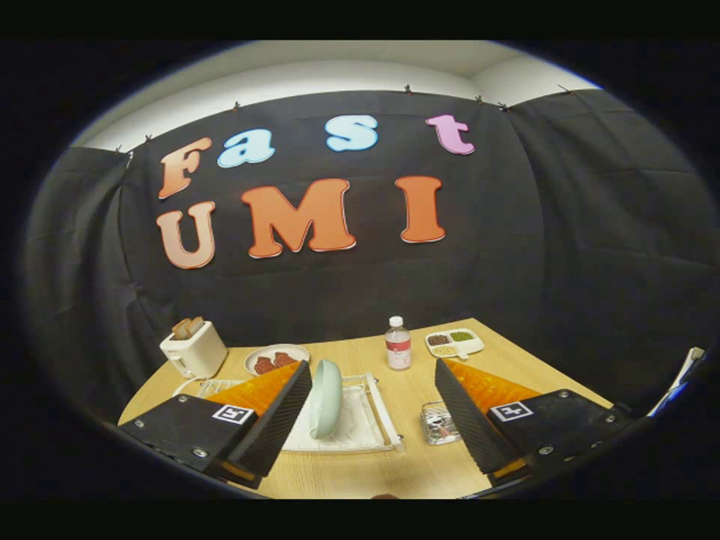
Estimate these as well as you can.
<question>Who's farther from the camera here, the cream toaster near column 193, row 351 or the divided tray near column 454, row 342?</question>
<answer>The divided tray lies farther out.</answer>
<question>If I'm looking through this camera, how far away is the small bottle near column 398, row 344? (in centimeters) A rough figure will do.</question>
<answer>Approximately 53 cm.</answer>
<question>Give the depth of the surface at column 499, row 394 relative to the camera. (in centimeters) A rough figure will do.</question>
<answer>Roughly 8 cm.</answer>
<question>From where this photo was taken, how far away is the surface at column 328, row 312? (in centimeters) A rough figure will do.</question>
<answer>Close to 82 cm.</answer>
